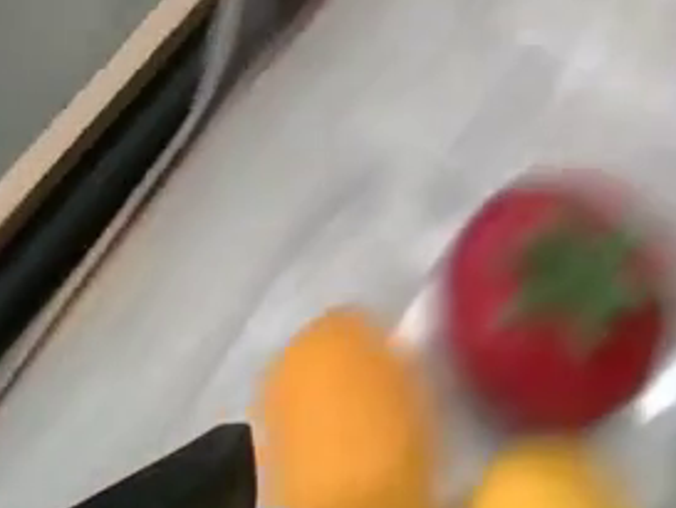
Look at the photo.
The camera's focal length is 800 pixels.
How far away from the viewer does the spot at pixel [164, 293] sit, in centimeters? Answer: Approximately 28 cm.
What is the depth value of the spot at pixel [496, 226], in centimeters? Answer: The camera is 21 cm from the spot at pixel [496, 226].
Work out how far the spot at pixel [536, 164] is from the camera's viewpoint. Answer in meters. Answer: Close to 0.29 m.
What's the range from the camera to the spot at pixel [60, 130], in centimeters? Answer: Depth: 30 cm.
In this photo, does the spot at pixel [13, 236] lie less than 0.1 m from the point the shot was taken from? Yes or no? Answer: No
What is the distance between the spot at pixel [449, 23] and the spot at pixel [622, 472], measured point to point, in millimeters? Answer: About 181 mm.
